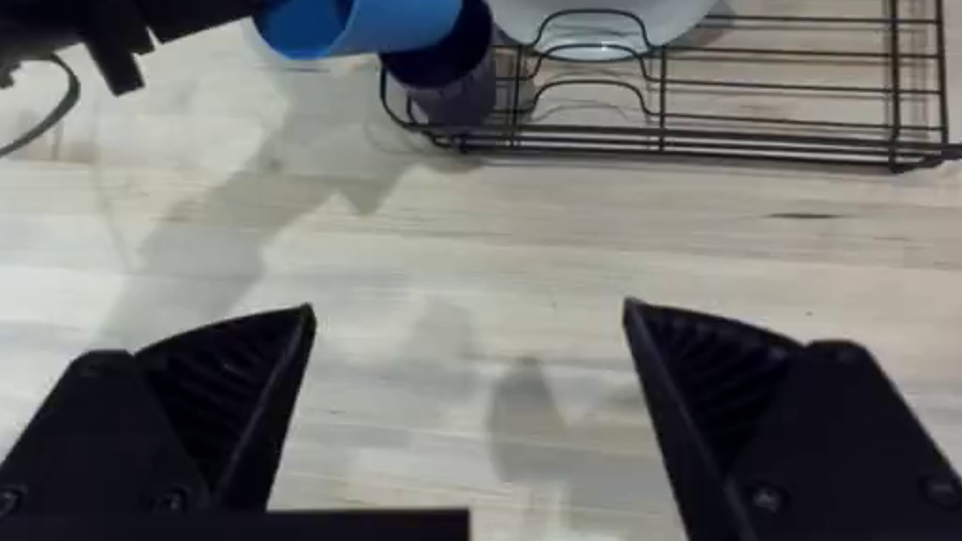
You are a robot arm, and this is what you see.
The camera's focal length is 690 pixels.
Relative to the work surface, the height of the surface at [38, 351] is 0.00m.
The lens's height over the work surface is 0.52m.
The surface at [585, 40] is 0.02m above the work surface.
